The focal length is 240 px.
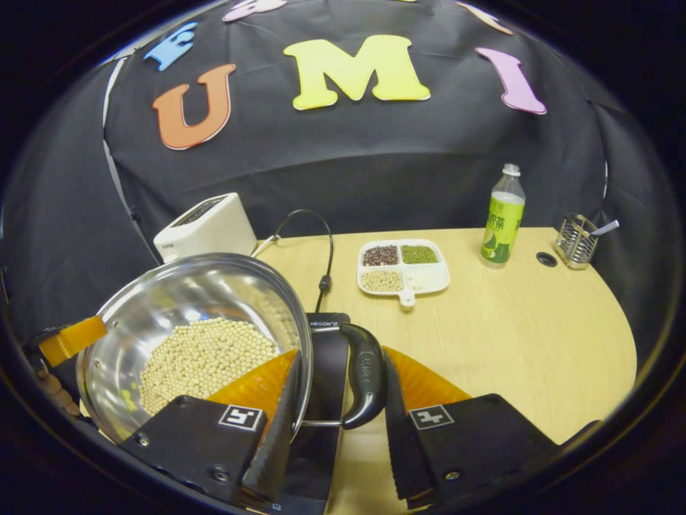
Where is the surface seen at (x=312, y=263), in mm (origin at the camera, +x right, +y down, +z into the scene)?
(-61, 14, 460)

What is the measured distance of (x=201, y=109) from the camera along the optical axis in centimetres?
42.8

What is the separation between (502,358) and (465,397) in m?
0.24

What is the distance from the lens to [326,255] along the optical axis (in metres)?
0.48

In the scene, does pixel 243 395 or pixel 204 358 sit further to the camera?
pixel 204 358

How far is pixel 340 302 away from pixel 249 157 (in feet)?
1.68

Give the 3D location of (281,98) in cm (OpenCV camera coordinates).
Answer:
(-15.8, -48.7, 45.9)

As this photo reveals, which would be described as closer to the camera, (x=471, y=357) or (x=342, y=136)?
(x=471, y=357)

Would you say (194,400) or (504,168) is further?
(504,168)

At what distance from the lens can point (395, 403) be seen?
0.252 ft

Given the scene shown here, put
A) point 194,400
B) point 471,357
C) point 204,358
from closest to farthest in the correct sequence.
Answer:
point 194,400 < point 204,358 < point 471,357

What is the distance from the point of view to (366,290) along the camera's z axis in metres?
0.37

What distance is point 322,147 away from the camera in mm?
546

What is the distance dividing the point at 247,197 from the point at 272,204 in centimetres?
8.0

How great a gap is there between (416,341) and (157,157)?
2.790 feet

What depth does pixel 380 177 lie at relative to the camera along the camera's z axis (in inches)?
22.87

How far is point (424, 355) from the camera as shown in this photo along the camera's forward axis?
260 mm

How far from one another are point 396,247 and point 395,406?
0.40 metres

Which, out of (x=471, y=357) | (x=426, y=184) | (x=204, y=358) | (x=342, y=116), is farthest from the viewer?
(x=426, y=184)

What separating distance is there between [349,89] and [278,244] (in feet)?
1.66

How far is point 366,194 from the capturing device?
24.16 inches

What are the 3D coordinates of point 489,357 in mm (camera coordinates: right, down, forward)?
(197, 149, 232)

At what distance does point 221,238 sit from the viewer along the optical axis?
14.96 inches
